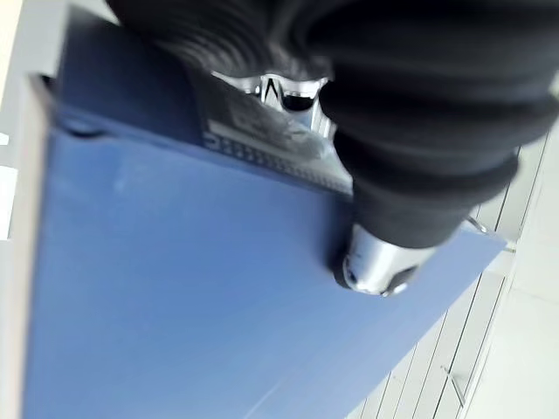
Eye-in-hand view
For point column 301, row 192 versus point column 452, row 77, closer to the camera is point column 452, row 77.
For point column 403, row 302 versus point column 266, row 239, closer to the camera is point column 266, row 239.
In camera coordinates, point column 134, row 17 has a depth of 6.0 cm.
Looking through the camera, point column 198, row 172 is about 6.2 cm away.
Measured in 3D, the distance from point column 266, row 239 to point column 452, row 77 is 5.8 cm.
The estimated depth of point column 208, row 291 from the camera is 7.9 cm.
